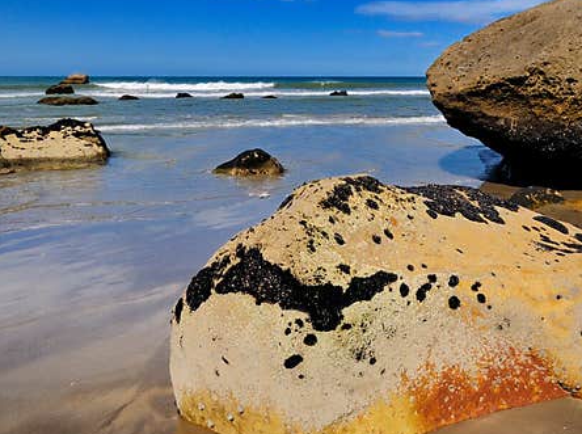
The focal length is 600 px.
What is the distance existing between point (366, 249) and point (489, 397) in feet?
2.71

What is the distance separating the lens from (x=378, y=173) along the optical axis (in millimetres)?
8909

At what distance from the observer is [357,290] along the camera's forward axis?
247 centimetres

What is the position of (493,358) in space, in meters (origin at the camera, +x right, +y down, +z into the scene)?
(0.88, 0.62, 2.54)

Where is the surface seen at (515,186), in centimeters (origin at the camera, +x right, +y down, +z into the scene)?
(299, -39, 756)

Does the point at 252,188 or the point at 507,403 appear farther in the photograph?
the point at 252,188

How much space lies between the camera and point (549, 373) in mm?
2559

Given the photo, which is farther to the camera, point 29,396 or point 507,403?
point 29,396

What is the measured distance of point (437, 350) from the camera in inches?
98.0

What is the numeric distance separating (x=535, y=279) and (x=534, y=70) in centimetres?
465

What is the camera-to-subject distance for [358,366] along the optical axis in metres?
2.43

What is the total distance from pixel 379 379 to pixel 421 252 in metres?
0.57

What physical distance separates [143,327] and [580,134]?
203 inches

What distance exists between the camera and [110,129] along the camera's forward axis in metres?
17.7

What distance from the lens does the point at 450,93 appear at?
7.32 meters

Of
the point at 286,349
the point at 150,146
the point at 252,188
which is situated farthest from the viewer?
the point at 150,146

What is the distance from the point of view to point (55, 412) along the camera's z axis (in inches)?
117

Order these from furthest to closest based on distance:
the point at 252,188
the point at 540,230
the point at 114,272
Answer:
1. the point at 252,188
2. the point at 114,272
3. the point at 540,230

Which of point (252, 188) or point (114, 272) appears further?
point (252, 188)

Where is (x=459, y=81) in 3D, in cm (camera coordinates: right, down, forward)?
(214, -172, 724)

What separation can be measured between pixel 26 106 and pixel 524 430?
28.1m

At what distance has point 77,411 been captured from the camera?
9.76 ft

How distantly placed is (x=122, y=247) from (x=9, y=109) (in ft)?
72.6
